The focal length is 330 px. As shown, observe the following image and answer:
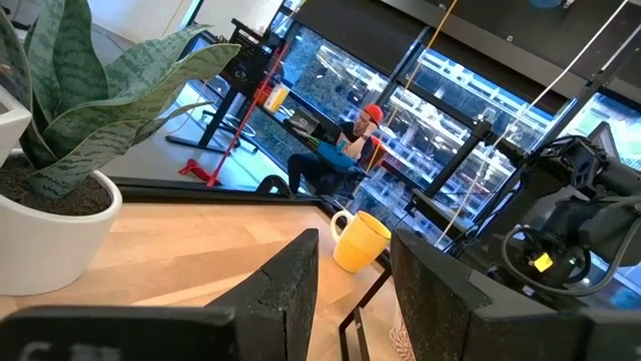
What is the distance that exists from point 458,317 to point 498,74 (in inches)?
133.19

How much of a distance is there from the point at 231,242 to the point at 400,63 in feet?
10.371

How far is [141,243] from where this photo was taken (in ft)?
1.166

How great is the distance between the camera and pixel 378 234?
0.602 meters

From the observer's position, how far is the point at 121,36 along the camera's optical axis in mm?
3342

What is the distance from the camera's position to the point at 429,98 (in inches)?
123.64

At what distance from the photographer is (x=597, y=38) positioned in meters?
2.549

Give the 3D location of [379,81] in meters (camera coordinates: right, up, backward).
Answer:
(0.571, 1.045, -3.330)

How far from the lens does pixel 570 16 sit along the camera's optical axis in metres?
2.594

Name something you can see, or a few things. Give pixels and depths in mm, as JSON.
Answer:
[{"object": "person", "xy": [357, 140], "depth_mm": 2480}]

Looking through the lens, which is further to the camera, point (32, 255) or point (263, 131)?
point (263, 131)

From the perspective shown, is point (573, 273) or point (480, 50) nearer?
point (573, 273)

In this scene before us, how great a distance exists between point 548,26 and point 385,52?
4.543 ft

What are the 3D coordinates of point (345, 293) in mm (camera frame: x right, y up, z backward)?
(36, -186, -549)

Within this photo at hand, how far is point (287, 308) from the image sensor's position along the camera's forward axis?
59 mm

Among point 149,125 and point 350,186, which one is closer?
point 149,125

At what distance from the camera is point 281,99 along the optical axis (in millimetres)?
2248

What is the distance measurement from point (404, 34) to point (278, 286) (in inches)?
140.16
